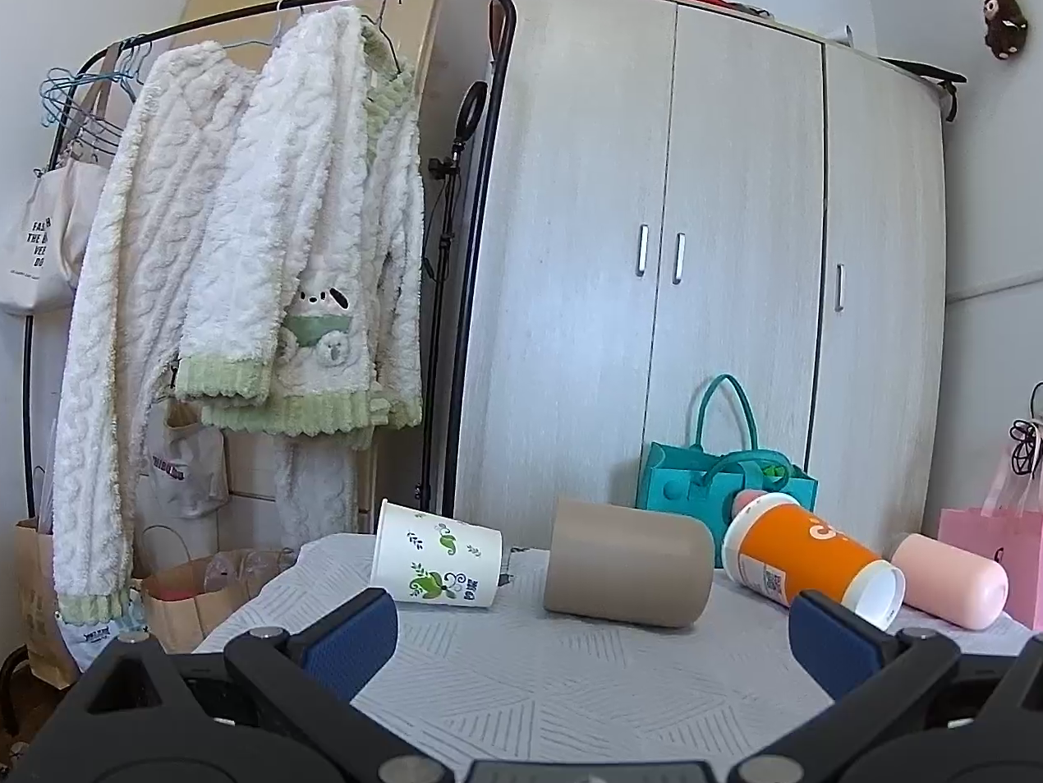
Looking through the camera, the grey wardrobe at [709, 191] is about 110.4 cm away.
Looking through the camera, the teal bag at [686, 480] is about 95.3 cm away.
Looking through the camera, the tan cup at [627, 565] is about 37.1 cm away.
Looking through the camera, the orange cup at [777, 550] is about 43.9 cm away.
